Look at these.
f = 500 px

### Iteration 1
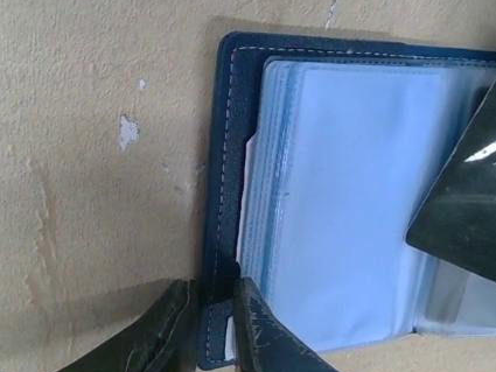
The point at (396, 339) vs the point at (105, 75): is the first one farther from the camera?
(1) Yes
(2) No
1

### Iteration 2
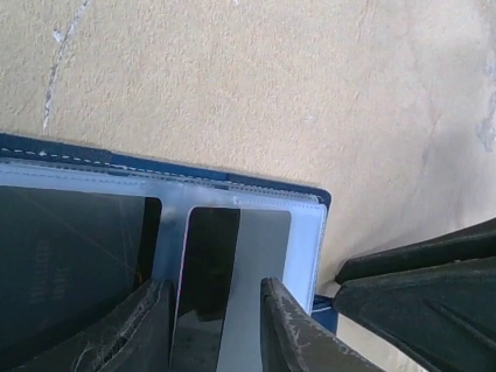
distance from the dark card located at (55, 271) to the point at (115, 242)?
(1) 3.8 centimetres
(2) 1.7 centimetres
2
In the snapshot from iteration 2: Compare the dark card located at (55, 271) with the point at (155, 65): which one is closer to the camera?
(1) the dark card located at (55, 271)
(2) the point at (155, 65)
1
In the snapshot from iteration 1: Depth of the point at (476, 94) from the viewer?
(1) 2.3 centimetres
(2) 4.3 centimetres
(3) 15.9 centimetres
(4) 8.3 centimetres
3

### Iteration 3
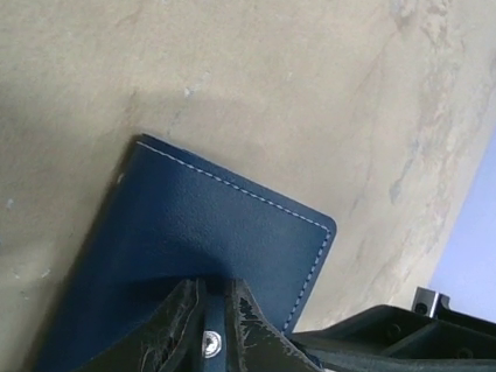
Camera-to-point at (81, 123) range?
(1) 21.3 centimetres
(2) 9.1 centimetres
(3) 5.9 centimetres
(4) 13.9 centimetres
4

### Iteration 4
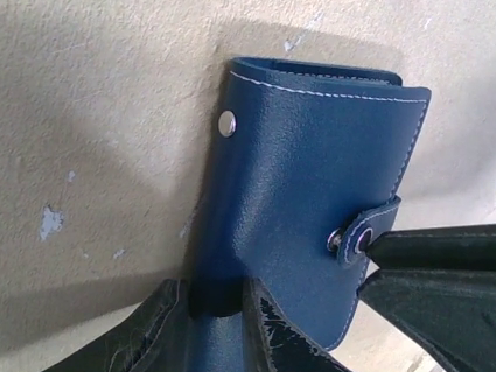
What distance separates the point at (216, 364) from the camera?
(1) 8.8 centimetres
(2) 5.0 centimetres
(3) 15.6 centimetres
3
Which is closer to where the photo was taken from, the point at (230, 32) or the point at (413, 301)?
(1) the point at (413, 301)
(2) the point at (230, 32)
2

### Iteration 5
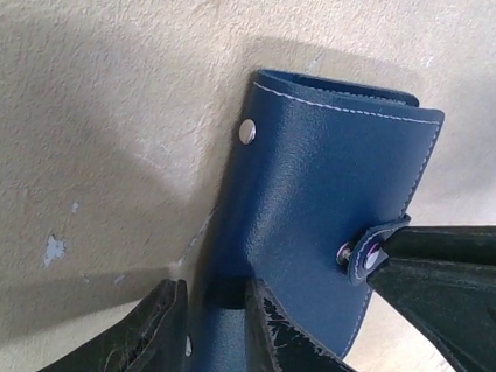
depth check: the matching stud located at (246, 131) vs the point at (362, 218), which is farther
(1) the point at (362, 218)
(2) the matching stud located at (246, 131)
1
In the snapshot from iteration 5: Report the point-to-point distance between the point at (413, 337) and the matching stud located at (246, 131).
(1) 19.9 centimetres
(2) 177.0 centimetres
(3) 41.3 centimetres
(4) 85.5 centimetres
1
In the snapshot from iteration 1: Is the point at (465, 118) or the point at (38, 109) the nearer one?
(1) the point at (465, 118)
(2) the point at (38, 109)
2
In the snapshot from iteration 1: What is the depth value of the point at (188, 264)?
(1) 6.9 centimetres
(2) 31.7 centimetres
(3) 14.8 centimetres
3
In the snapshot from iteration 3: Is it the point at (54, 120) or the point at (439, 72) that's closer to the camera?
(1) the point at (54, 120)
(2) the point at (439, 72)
1
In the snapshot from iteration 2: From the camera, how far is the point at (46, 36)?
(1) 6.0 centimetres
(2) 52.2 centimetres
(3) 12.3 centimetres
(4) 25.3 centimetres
3
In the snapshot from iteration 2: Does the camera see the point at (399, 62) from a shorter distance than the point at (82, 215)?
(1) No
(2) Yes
1
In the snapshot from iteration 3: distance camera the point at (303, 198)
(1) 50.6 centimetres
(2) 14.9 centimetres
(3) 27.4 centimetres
3
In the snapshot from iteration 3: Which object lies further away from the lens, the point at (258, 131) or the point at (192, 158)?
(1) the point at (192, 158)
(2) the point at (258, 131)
2
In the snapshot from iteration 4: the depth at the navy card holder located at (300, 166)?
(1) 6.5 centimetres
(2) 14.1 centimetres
2
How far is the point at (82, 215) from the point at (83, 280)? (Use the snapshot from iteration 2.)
1.7 centimetres
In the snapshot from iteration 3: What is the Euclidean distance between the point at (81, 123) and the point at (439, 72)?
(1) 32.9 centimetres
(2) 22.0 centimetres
1
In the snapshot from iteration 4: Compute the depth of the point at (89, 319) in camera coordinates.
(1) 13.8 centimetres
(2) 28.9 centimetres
1
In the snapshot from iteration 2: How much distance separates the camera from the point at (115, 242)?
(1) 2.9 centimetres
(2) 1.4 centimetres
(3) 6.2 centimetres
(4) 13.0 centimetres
4
